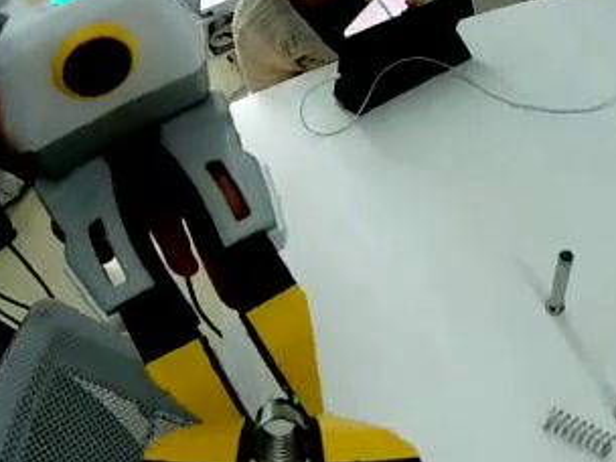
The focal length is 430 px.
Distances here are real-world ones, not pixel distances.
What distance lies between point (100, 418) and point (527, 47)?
0.737 m

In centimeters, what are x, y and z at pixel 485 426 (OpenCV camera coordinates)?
(11.8, 12.9, 24.4)

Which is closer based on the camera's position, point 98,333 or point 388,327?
point 98,333

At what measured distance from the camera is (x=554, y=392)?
0.241m

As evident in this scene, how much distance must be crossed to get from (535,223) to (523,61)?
34.2 centimetres

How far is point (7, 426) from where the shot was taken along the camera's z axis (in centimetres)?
18.8

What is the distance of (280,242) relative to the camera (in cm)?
14.9

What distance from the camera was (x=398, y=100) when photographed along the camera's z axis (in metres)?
0.574

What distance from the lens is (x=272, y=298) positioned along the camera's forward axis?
13.6cm

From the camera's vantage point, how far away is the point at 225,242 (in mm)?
140

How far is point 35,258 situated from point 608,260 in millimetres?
2622

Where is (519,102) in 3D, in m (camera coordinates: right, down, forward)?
(0.273, -0.161, 0.481)

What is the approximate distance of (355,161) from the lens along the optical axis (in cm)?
49.8

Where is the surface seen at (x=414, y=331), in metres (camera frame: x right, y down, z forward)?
(0.082, 0.077, 0.315)

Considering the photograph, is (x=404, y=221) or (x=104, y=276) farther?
(x=404, y=221)

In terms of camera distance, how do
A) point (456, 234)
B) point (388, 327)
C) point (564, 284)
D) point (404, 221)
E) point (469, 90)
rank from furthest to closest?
point (469, 90), point (404, 221), point (456, 234), point (388, 327), point (564, 284)

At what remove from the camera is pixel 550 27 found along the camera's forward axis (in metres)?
0.615

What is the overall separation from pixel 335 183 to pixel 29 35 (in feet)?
1.321

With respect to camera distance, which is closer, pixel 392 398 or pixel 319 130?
pixel 392 398

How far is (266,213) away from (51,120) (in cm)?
8.0

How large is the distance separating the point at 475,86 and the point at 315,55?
36.6 centimetres

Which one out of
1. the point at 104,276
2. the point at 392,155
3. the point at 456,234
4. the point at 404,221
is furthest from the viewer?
the point at 392,155

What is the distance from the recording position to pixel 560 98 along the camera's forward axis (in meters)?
0.461
